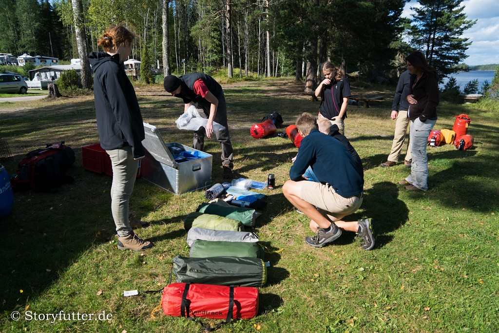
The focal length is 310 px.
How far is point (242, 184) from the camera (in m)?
5.506
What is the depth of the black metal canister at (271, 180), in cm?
541.4
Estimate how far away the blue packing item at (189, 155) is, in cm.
573.8
